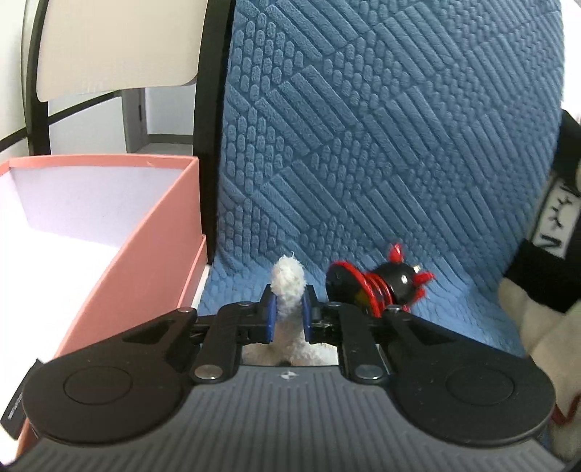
Looking at the surface at (287, 64) and the surface at (267, 418), what sits nearer the lens is the surface at (267, 418).
The surface at (382, 63) lies at roughly 186 millimeters from the camera.
The Euclidean distance from the surface at (267, 418) to the surface at (419, 296) measures 223 millimeters.
From the lens, the surface at (200, 181) is about 247 millimeters away.
Between the surface at (348, 224) and the surface at (351, 139), the one lying at greater depth is the surface at (348, 224).
